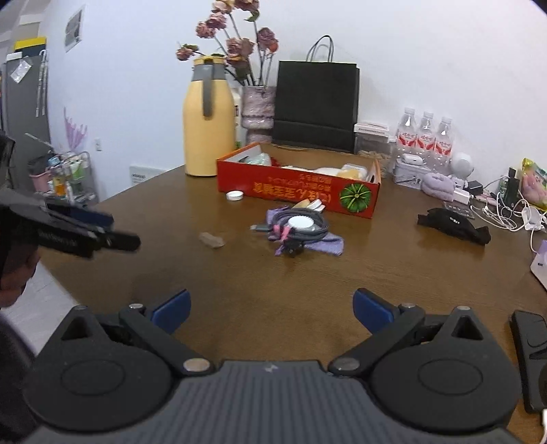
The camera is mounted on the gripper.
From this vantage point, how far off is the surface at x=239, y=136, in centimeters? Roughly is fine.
80 cm
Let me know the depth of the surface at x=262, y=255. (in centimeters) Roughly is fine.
34 cm
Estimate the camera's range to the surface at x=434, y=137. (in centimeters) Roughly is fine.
62 cm
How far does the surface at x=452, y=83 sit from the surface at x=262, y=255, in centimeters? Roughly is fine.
73 cm
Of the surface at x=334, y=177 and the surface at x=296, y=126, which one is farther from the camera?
The surface at x=296, y=126
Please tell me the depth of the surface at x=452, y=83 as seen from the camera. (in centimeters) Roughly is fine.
52 cm
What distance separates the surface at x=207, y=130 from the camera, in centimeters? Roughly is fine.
56 cm
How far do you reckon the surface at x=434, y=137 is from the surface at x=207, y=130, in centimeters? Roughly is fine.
64 cm
